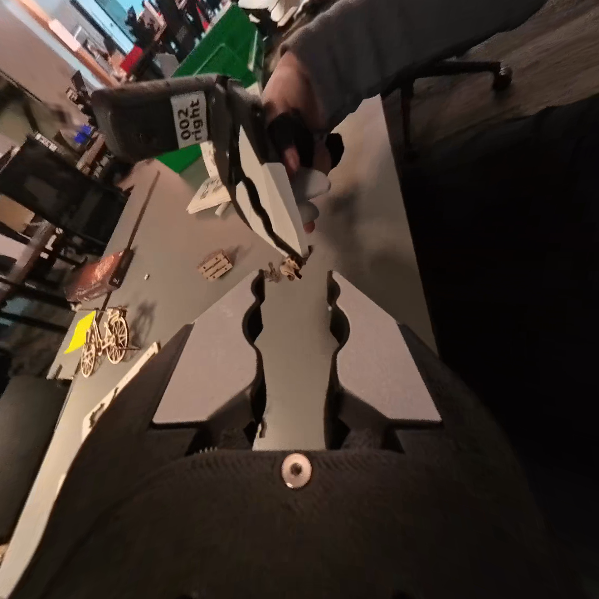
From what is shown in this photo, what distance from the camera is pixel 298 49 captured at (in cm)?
19.9

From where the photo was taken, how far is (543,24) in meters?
1.026

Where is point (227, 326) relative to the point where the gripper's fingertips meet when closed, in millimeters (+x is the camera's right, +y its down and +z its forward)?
(-27, 25, -59)

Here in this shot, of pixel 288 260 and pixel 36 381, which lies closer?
pixel 288 260

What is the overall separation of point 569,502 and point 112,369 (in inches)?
21.01

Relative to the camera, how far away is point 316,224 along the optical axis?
10.40 inches

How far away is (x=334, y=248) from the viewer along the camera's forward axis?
0.781ft

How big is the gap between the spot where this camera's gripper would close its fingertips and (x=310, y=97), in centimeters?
16.3

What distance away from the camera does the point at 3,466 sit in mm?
433

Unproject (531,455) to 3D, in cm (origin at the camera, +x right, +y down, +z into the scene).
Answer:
(18.7, 12.6, 20.3)

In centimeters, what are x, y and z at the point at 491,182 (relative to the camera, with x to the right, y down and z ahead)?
(21.1, -12.8, 27.6)

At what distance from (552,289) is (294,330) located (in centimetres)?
22.5

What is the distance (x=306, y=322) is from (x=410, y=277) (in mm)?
92

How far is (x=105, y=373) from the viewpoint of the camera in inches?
15.61

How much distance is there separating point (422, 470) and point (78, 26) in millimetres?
8140

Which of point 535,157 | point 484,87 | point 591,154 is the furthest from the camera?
point 484,87

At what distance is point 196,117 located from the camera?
0.691ft

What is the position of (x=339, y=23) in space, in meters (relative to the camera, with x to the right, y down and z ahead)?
(0.031, -0.214, 0.195)

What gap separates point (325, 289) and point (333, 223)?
7.3 cm

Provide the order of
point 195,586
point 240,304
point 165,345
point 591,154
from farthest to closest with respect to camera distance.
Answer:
point 591,154 → point 240,304 → point 165,345 → point 195,586

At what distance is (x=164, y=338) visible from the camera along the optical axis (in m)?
0.340

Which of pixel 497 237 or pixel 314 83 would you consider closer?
pixel 314 83

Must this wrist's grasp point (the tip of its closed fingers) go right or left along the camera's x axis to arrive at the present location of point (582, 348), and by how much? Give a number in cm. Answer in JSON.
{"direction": "right", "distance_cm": 21.5}

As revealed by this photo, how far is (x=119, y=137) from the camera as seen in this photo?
179 millimetres

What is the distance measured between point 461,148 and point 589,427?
317 mm

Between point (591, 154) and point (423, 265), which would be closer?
point (591, 154)

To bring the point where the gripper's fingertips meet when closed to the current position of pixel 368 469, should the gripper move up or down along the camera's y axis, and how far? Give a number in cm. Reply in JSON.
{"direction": "down", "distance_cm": 4.9}
